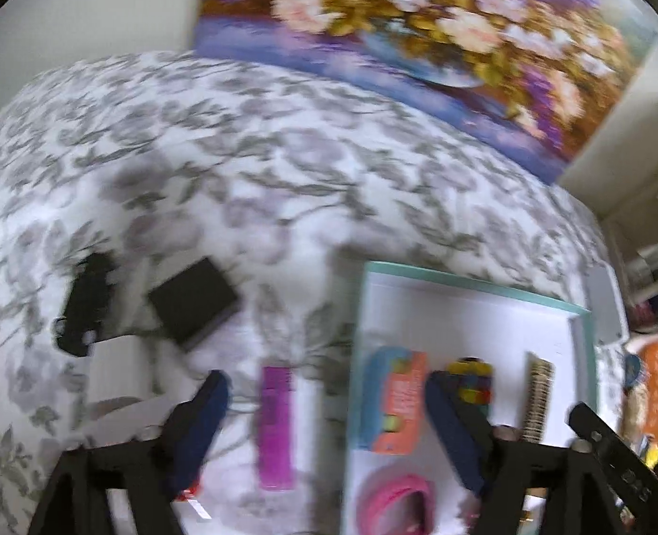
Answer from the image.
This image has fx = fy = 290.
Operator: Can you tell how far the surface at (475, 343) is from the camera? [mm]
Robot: That's 212mm.
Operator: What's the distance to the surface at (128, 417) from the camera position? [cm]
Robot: Depth: 10.7cm.
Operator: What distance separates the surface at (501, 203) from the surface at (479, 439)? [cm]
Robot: Around 31.4cm, point to point.
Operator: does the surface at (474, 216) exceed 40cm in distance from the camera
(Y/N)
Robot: N
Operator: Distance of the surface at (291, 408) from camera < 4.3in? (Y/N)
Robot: N
